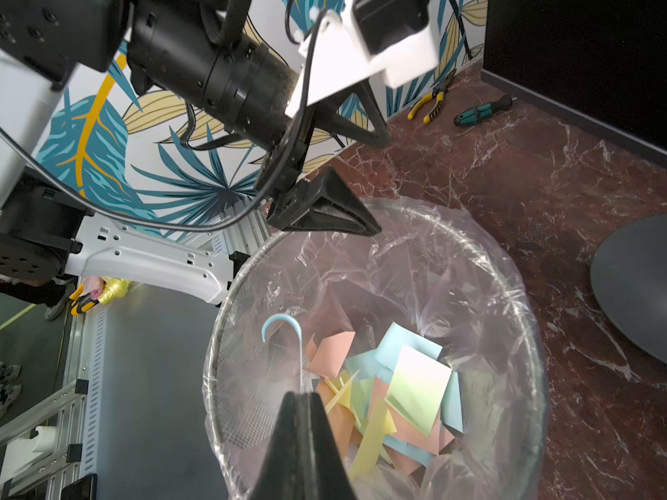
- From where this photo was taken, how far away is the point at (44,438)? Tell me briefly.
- It's 55.3 centimetres away.
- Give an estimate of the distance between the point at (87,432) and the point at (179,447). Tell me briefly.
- roughly 25.7 centimetres
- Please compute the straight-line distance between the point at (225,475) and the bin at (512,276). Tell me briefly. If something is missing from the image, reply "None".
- Around 22.6 centimetres, point to point.
